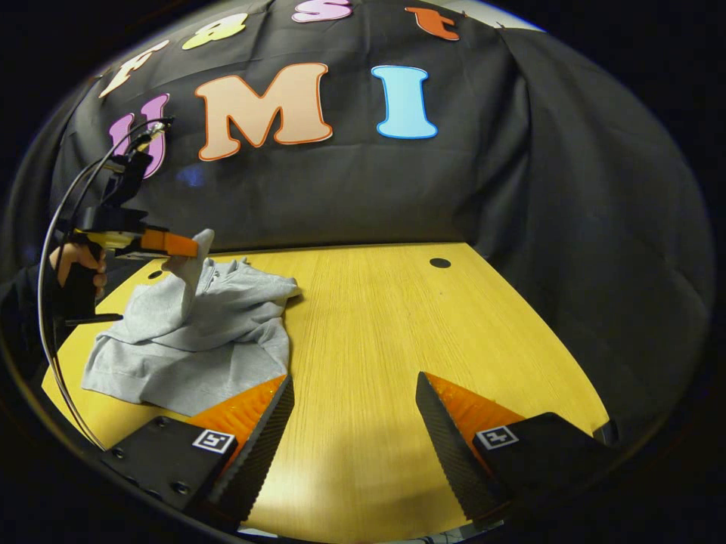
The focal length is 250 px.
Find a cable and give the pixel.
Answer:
(42, 289)

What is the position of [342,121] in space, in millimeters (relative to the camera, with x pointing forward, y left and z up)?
(522, 49, 453)

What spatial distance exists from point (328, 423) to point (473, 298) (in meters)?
0.388

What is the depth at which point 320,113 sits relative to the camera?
50.1 centimetres

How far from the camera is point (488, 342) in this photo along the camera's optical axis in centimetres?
35.0

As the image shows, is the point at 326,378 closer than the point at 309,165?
Yes

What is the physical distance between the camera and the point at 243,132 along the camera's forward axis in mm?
488

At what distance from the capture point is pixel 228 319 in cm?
36.5

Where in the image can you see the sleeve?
(190, 274)

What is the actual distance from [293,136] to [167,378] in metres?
0.669

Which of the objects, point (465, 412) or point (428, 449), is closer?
point (465, 412)

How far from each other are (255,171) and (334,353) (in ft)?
1.852

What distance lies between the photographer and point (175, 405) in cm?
21.1

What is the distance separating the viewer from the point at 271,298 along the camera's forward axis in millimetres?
423

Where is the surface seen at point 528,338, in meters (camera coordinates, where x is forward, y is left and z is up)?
(0.343, -0.298, -0.132)

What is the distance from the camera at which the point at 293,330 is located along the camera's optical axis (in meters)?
0.395

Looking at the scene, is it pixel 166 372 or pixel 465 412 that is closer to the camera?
pixel 465 412

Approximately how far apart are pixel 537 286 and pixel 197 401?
1.013 meters

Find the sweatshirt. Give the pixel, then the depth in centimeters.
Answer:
(195,340), 31.8 centimeters

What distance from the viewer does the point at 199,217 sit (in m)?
0.611
